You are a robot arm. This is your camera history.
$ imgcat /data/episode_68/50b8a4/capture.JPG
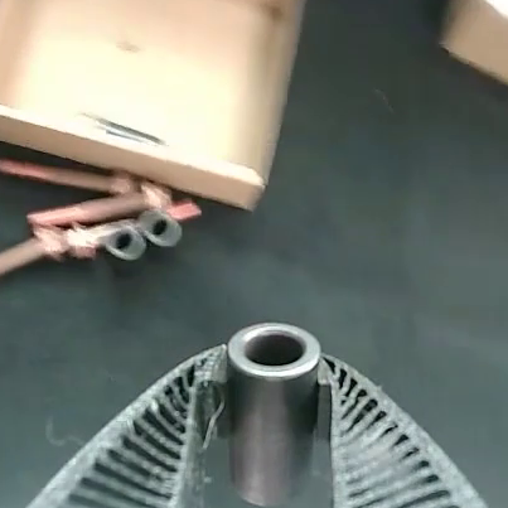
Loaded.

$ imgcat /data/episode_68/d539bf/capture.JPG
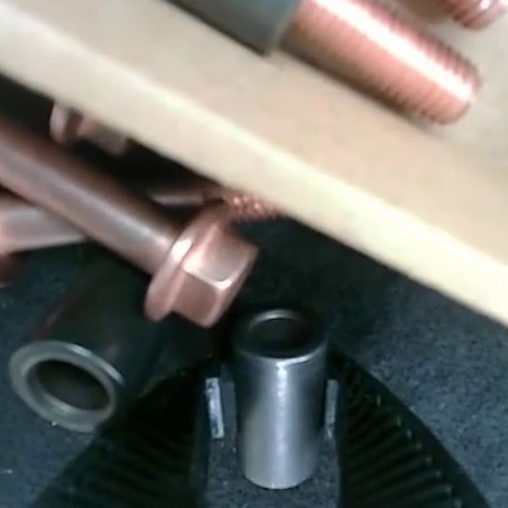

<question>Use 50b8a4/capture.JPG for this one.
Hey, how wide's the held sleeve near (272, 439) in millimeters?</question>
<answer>19 mm</answer>
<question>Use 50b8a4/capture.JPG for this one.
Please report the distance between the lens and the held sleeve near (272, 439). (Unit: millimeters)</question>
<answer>123 mm</answer>
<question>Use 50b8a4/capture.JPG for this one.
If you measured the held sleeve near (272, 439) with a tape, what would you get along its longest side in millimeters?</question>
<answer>42 mm</answer>
